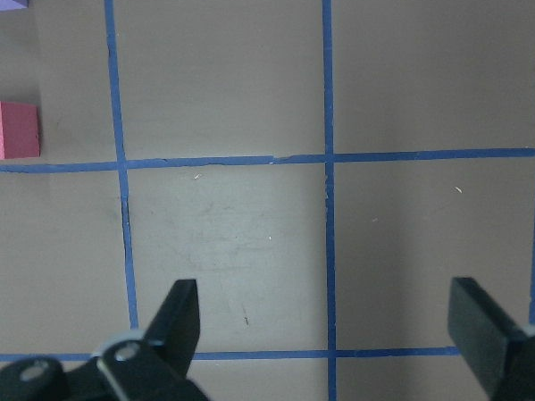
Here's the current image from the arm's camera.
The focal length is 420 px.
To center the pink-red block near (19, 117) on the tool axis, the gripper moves 316 millimetres left and 50 millimetres up.
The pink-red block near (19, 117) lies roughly 441 millimetres from the fingertips.
